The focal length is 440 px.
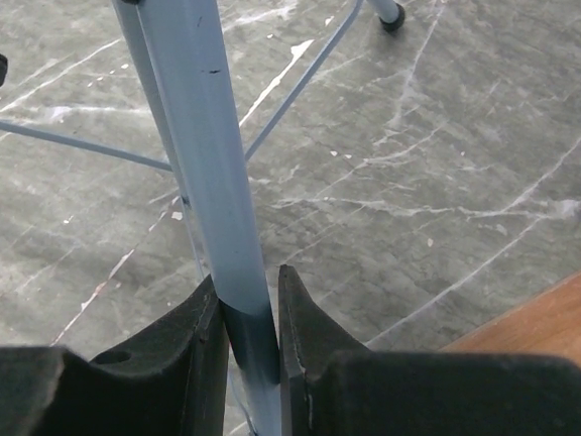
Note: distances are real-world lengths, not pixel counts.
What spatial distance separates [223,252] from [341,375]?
0.070 m

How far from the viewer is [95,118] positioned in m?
0.317

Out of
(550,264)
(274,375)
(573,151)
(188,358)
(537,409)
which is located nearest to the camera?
(537,409)

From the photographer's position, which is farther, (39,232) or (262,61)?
(262,61)

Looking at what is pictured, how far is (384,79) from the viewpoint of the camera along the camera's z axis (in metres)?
0.346

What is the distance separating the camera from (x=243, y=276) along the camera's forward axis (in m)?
0.104

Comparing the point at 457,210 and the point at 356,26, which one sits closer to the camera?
the point at 457,210

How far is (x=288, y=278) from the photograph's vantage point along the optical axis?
130 millimetres

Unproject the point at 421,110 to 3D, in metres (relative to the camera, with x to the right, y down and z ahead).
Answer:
(0.100, -0.083, 0.341)

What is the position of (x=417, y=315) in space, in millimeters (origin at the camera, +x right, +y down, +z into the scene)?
(85, 66, 298)

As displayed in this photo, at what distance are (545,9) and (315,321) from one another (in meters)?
0.405

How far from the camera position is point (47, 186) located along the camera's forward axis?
0.300m

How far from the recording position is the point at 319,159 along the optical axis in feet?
1.059

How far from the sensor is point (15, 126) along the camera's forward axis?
1.010ft

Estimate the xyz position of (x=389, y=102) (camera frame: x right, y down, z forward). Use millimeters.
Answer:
(76, -89, 341)

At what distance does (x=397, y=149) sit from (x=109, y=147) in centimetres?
21.2

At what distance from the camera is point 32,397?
1.20 inches

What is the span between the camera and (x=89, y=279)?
28.6cm

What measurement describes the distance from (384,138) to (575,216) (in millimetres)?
150

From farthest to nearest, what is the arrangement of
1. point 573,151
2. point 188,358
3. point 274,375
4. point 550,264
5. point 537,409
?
1. point 573,151
2. point 550,264
3. point 274,375
4. point 188,358
5. point 537,409

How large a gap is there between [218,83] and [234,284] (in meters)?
0.048

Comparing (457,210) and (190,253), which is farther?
(457,210)

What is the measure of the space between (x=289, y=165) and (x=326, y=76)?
8.1 centimetres
